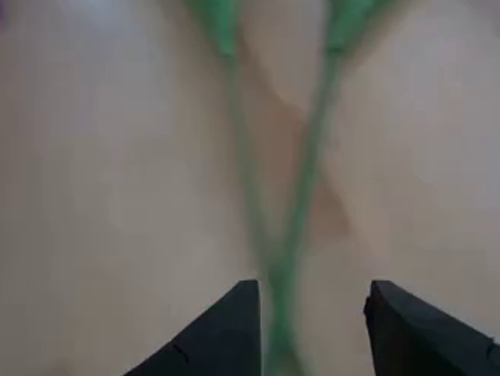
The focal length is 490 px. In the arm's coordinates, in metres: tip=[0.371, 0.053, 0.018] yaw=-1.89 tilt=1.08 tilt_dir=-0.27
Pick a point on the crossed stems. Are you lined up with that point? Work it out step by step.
Crossed stems: at (282, 293)
Where the gripper would land if lowered vertically: (322, 360)
Error right in the picture ≈ -0.010 m
Error up in the picture ≈ 0.021 m
Picture right, in the arm's axes = (cos(yaw), sin(yaw)) = (cos(-1.89), sin(-1.89)) = (-0.314, -0.949)
Picture up, in the arm's axes = (-sin(yaw), cos(yaw)) = (0.949, -0.314)
Move = error right × picture right + error up × picture up = -0.010 × (-0.314, -0.949) + 0.021 × (0.949, -0.314) = (0.023, 0.003) m
Goal = tip + move = (0.371, 0.053) + (0.023, 0.003) = (0.394, 0.056) m
Length of the move = √(0.023² + 0.003²) = 0.023 m
Lined up (within 0.02 m)? 0.023 ≥ 0.02, so no
